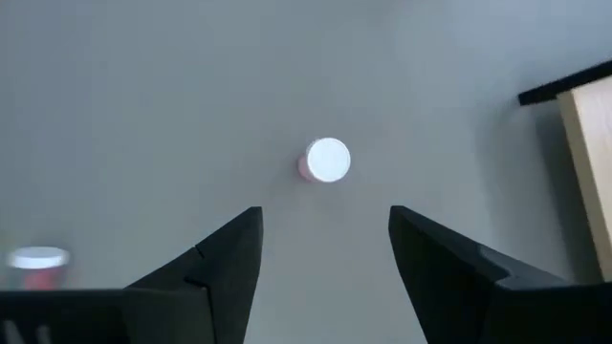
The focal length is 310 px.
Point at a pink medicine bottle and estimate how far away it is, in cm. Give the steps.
Pixel: (326, 160)
Edges: (324, 138), (324, 182)
Size in pixels = 182 − 138 = 44 px
True size ≈ 2.6 cm
Distance = focal length × true size / size in pixels = 310 × 2.6 / 44 = 18.3 cm
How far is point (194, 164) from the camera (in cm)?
23.3
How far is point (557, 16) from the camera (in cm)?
28.5
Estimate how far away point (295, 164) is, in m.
0.243
